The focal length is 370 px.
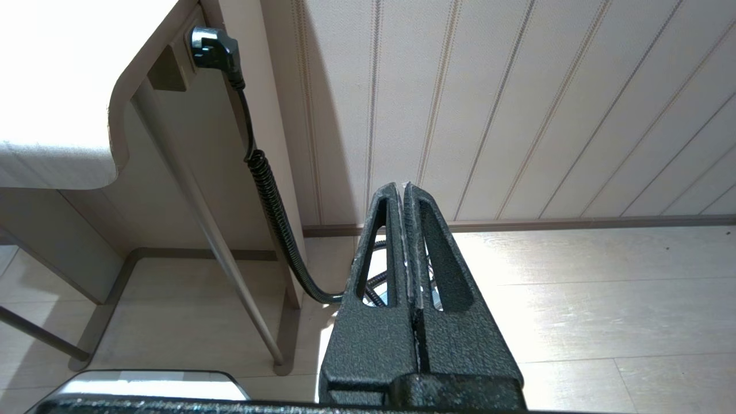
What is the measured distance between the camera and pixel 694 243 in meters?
1.22

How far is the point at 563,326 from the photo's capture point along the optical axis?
3.498 feet

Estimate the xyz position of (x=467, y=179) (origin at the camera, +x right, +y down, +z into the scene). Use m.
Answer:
(0.269, -0.073, 1.000)

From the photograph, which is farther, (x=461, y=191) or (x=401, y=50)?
(x=461, y=191)

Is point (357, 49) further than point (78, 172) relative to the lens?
Yes

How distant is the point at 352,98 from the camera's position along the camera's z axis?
761 millimetres

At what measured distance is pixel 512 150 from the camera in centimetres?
90.0

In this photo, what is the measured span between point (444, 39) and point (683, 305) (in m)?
1.11

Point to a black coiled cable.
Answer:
[270,195]

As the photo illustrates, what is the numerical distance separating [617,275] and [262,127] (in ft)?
3.83

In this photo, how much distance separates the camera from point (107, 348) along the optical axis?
1038mm

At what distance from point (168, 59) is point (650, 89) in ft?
2.84

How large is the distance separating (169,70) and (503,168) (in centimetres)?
82.7

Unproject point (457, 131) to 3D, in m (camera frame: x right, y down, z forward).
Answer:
(0.205, -0.170, 0.843)

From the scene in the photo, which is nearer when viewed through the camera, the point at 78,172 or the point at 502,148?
the point at 78,172

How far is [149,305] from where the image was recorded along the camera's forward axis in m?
1.11

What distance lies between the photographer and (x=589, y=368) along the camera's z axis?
100.2 centimetres

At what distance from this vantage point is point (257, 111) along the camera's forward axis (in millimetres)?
531
